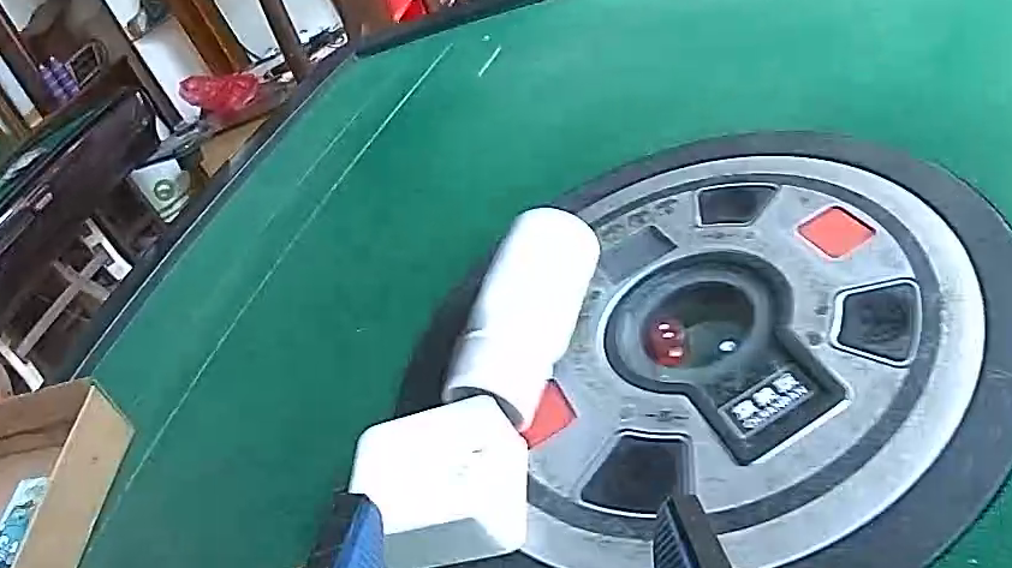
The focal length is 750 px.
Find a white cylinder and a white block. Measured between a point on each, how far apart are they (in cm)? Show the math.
White cylinder: at (533, 304), depth ≈ 24.3 cm
White block: at (448, 490), depth ≈ 20.9 cm
Difference in the image plane ≈ 5.9 cm
Depth difference = 24.3 - 20.9 = 3.4 cm
Distance = √(difference in the image plane² + depth difference²) = √(5.9² + 3.4²) = 6.8 cm
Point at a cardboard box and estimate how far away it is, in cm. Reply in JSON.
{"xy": [82, 418], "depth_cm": 31.6}
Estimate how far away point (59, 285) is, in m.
2.021
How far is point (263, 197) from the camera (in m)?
0.524
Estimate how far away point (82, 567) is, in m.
0.296
